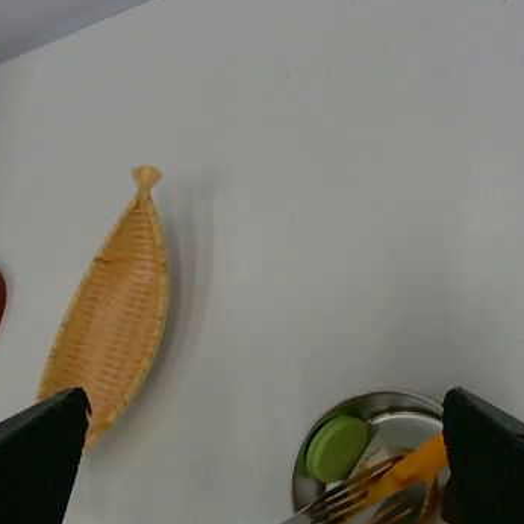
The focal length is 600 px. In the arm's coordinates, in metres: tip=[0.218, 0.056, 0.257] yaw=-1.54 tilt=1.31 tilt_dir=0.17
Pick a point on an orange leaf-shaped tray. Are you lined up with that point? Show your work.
Orange leaf-shaped tray: at (111, 330)
Going straight down, the gripper lands at: (448, 496)
Error right in the picture ≈ -0.266 m
Error up in the picture ≈ 0.147 m
Picture right, in the arm's axes = (cos(yaw), sin(yaw)) = (cos(-1.54), sin(-1.54)) = (0.031, -1.000)
Picture up, in the arm's axes = (-sin(yaw), cos(yaw)) = (1.000, 0.031)
Move = error right × picture right + error up × picture up = -0.266 × (0.031, -1.000) + 0.147 × (1.000, 0.031) = (0.139, 0.271) m
Target = tip + move = (0.218, 0.056) + (0.139, 0.271) = (0.357, 0.327) m
Length of the move = √(0.139² + 0.271²) = 0.305 m
Lined up (within 0.02 m)? 0.305 ≥ 0.02, so no
